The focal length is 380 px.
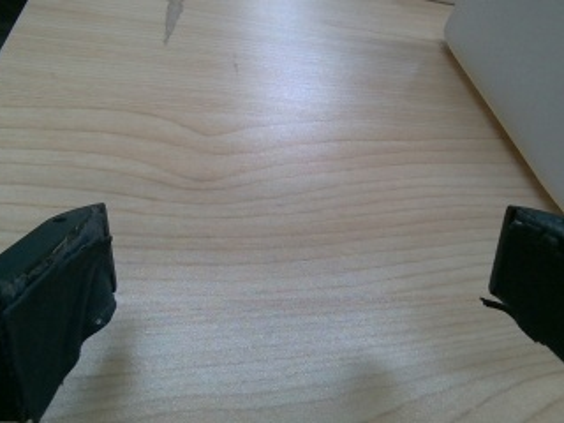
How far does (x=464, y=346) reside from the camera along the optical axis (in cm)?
16.6

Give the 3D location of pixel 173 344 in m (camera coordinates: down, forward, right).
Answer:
(0.049, 0.138, -0.040)

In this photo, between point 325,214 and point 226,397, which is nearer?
point 226,397

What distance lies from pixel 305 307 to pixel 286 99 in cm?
13.9

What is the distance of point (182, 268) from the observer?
157mm

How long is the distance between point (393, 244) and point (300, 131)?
0.085 m

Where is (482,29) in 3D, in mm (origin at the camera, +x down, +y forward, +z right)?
(-129, 277, 142)

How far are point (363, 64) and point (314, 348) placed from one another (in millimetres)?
220

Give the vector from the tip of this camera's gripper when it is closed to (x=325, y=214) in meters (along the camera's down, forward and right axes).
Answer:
(-0.006, 0.079, 0.018)

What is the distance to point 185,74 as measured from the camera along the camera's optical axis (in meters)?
0.236

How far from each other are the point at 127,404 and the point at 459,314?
141 millimetres

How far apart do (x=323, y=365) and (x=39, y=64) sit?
0.727ft

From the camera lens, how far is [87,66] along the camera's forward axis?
22.1 cm

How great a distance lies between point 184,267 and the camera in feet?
0.518

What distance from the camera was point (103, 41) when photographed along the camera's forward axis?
0.239 meters

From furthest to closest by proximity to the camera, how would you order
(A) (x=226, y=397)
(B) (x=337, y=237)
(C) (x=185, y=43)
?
(C) (x=185, y=43)
(B) (x=337, y=237)
(A) (x=226, y=397)

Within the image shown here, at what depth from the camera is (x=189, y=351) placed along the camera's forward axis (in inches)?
5.44

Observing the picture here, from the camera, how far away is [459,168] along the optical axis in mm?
239

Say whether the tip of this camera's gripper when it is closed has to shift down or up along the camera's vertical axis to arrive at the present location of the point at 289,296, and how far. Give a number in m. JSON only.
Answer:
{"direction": "down", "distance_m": 0.028}

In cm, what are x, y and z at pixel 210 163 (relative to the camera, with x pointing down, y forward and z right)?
(-2.5, 19.7, -3.7)

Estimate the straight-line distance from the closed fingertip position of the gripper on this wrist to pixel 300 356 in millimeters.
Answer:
58

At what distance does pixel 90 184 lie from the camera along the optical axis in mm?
172

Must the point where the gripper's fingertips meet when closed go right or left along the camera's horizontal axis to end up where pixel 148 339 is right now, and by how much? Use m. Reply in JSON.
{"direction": "left", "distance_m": 0.053}

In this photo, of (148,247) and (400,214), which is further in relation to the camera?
(400,214)

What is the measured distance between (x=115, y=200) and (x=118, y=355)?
70 mm

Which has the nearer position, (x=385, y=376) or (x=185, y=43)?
(x=385, y=376)

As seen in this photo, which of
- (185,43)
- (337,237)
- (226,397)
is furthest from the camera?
(185,43)
